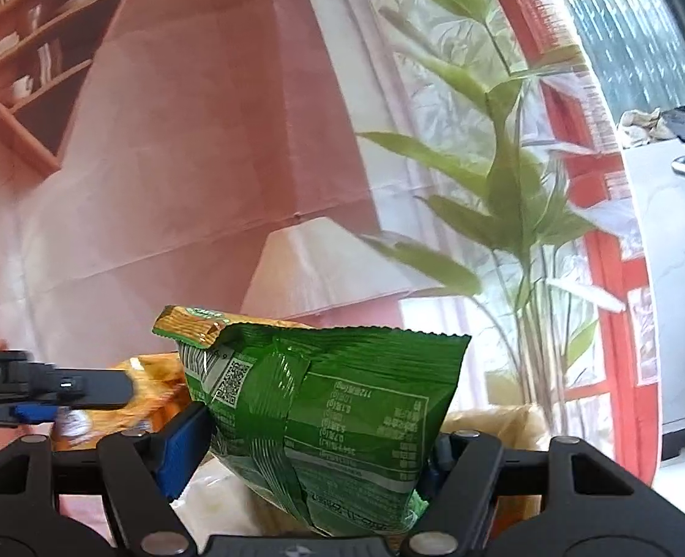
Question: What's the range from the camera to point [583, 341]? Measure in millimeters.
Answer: 565

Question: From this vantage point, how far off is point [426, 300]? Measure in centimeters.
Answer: 58

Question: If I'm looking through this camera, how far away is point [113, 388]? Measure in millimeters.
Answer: 208

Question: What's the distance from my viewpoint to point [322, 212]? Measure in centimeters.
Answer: 58

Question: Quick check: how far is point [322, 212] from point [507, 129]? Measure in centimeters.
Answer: 27

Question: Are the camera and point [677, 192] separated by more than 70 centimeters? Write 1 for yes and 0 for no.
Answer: 1

